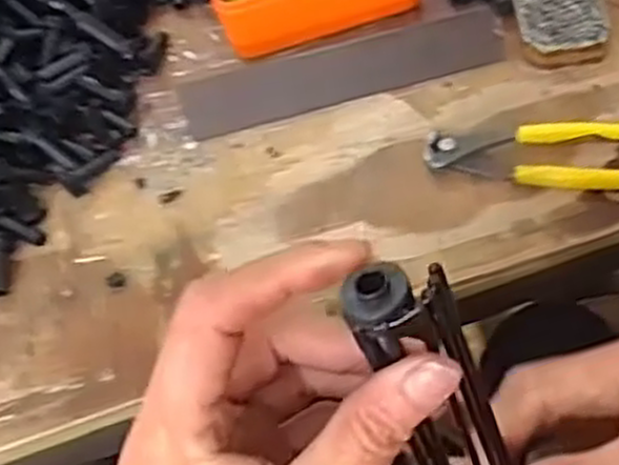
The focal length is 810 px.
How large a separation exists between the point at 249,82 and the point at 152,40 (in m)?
0.10

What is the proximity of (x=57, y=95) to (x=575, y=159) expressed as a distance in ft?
1.13

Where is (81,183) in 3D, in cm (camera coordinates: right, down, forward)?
(-13.9, -3.3, 56.0)

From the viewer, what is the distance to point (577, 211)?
0.47 m

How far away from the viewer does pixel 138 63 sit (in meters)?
0.61

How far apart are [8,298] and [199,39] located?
222 millimetres

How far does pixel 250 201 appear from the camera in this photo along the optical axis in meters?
0.53

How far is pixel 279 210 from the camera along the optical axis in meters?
0.52

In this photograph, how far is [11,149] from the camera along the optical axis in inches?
21.98

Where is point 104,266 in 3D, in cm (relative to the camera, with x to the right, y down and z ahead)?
(-11.7, 1.9, 52.9)

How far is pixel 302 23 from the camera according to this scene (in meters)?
0.59

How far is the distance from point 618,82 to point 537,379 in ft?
0.96

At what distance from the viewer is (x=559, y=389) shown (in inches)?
11.74

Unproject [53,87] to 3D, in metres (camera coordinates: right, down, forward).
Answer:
(-0.164, -0.098, 0.586)

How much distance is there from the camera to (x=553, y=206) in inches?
18.71

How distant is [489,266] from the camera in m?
0.47
